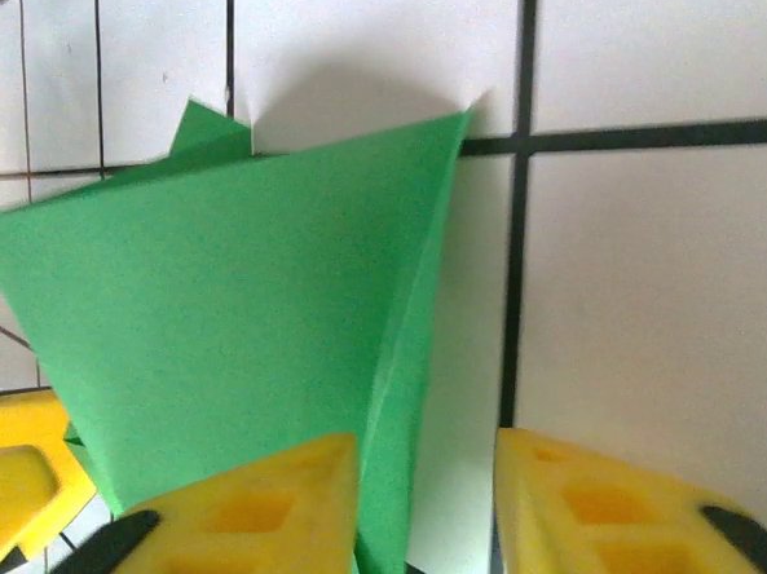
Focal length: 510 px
the depth at the green paper @ <220, 314>? -> About 12.0 cm
What side-to-side motion aligns the claw with the green paper @ <220, 314>? -> Left by 4.8 cm
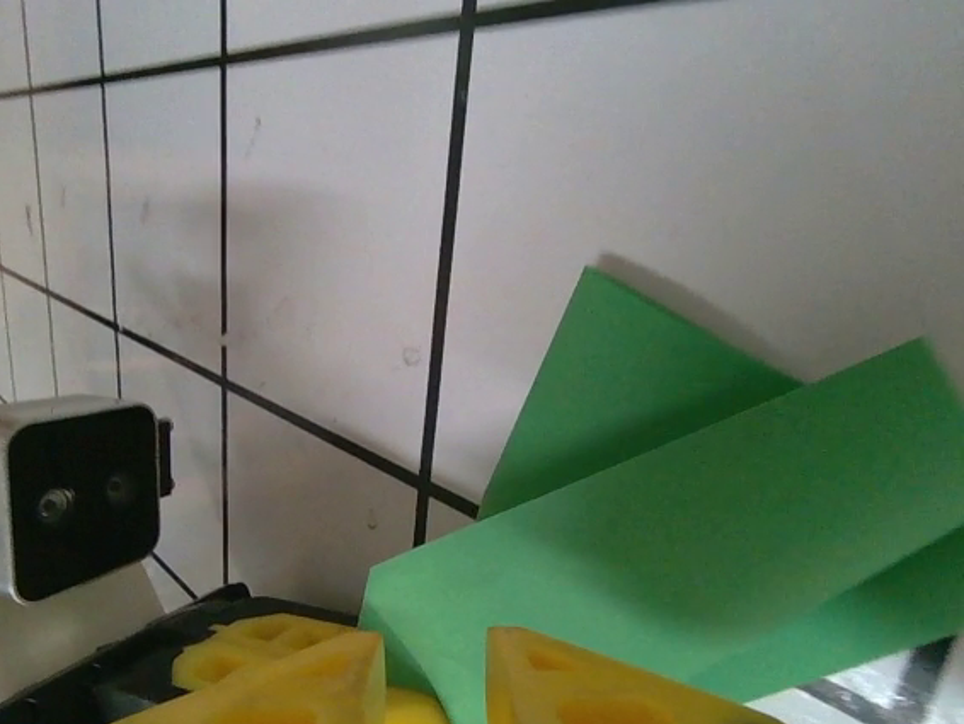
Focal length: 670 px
the depth at the green paper @ <682, 552>? -> About 10.0 cm
What side-to-side motion aligns the claw with the green paper @ <682, 552>? -> Right by 3.7 cm
